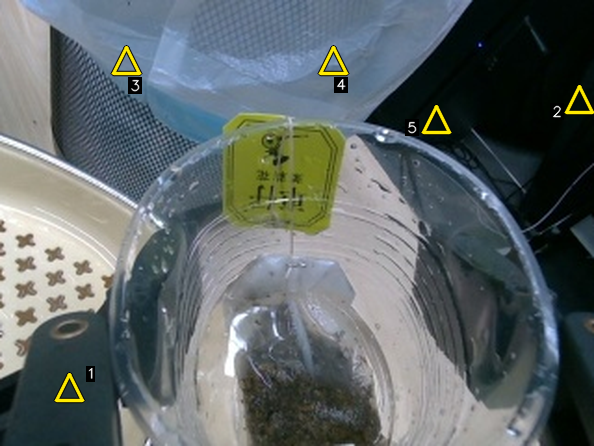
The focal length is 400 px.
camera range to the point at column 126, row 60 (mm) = 179
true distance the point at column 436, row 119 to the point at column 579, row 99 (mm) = 659
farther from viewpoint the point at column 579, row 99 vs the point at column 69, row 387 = point at column 579, row 99
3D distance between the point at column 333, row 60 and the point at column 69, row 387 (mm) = 179
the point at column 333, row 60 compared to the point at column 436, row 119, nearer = point at column 333, row 60
